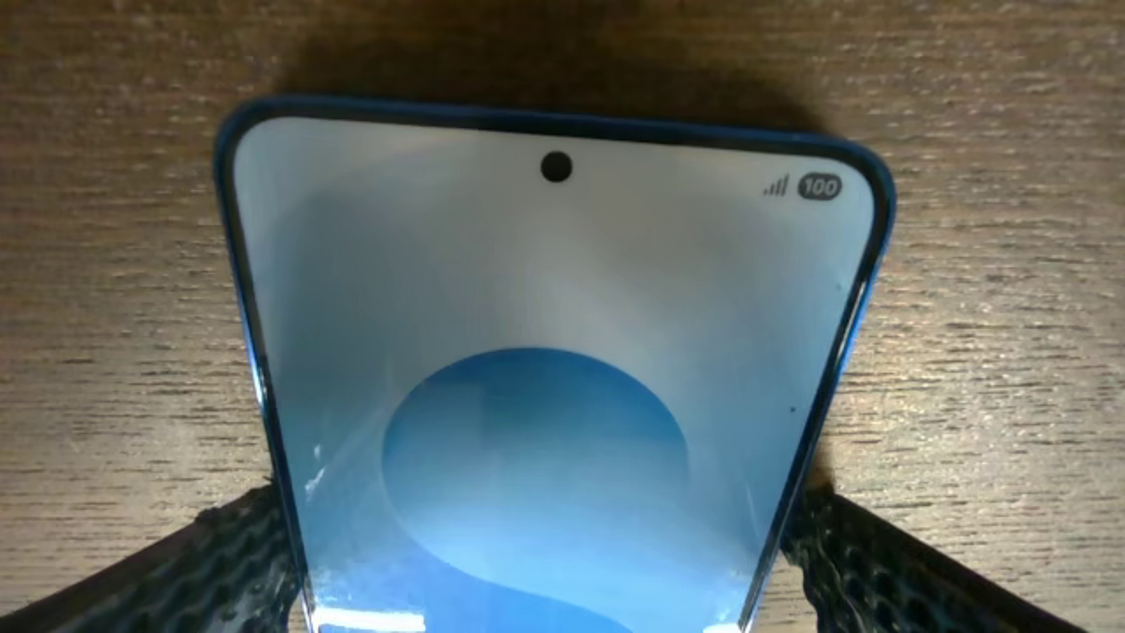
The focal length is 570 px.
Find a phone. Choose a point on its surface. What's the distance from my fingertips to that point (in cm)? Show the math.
Where the fingertips would meet: pixel (558, 520), depth ≈ 9.5 cm
Phone: pixel (552, 291), depth ≈ 6.5 cm
Forward = object depth − fingertip depth = 6.5 − 9.5 = -3.0 cm
Right of the fingertips ≈ 0.0 cm
Down from the fingertips ≈ -3.7 cm
Total distance = √(forward² + right² + down²) = √((-3.0)² + 0.0² + (-3.7)²) = 4.8 cm
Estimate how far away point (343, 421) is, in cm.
7.4
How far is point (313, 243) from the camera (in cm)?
6.3
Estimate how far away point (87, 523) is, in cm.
9.8
